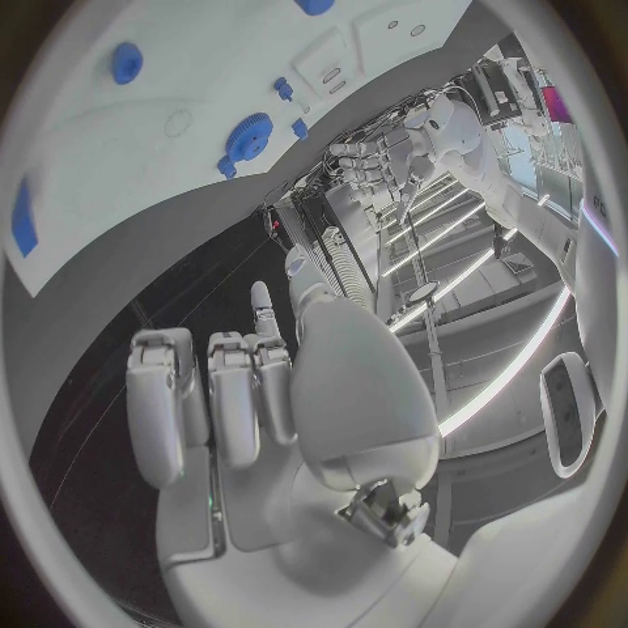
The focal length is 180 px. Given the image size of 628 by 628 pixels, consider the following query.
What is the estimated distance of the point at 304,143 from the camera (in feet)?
1.048

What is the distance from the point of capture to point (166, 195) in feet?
0.465

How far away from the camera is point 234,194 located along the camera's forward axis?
0.318 metres

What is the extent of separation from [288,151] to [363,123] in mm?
284

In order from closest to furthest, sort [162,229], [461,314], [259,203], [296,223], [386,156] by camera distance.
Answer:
[162,229]
[386,156]
[259,203]
[296,223]
[461,314]

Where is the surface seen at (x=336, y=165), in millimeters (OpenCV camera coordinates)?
(112, -472, 600)

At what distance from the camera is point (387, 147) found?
0.797ft

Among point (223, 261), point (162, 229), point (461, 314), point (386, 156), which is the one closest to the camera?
point (162, 229)

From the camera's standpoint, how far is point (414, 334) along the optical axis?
3113 mm

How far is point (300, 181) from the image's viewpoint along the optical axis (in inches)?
25.18

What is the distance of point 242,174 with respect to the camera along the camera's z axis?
0.251 m

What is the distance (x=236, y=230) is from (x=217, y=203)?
1.900 ft

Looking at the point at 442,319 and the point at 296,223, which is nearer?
the point at 296,223

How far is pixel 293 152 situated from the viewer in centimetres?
33.5

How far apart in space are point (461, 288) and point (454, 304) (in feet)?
1.003

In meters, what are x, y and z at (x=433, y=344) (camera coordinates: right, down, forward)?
(1.968, 0.388, 2.349)

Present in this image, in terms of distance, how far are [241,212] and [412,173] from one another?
0.445 m

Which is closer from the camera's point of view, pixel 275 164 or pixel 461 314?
pixel 275 164

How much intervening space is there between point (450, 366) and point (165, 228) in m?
3.465

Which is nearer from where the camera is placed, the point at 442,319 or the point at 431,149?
the point at 431,149

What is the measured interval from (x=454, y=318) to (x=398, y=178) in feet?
11.912

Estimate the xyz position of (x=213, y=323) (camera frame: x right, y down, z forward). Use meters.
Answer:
(-0.419, 0.035, 0.714)

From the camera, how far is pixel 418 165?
21.7cm
